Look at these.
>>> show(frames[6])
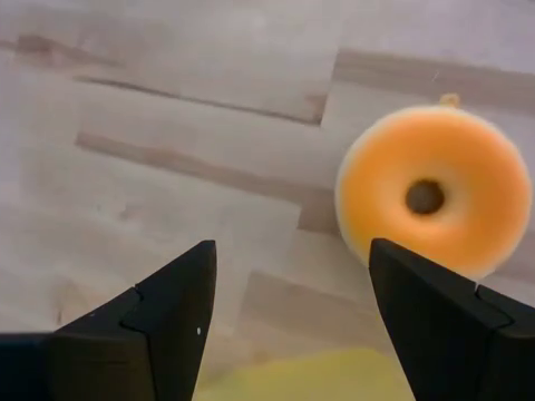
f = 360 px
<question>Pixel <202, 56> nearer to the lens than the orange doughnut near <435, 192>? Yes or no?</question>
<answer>No.</answer>
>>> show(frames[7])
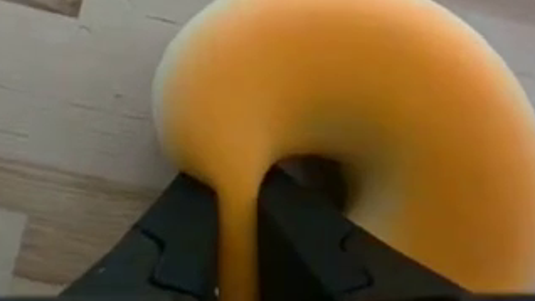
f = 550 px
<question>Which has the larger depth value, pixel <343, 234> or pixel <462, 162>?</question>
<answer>pixel <462, 162></answer>
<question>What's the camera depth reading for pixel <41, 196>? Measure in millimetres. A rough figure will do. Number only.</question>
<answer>124</answer>
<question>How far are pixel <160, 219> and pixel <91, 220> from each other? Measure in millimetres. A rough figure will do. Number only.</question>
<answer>56</answer>
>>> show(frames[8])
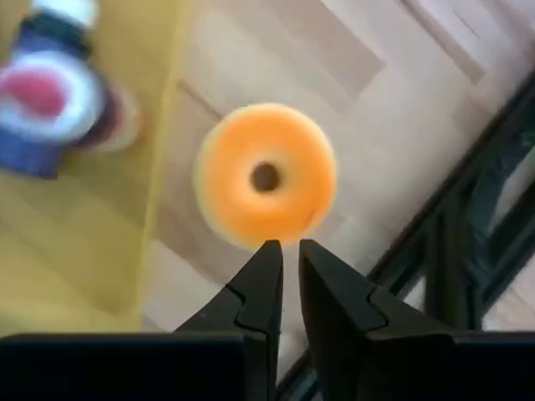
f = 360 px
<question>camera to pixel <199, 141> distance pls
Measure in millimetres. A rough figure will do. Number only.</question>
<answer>220</answer>
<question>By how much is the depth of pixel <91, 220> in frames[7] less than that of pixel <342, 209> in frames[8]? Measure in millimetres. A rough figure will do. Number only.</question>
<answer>112</answer>
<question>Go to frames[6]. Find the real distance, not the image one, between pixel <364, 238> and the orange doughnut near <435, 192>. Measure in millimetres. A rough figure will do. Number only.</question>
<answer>41</answer>
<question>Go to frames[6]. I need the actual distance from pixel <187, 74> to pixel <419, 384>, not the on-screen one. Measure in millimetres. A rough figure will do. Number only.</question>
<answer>203</answer>
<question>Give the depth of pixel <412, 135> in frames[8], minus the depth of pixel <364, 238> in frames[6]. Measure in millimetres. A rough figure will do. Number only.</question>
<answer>65</answer>
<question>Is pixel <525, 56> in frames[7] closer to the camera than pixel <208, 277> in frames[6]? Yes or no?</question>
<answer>No.</answer>
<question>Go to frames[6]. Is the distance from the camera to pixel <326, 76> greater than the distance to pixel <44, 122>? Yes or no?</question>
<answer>No.</answer>
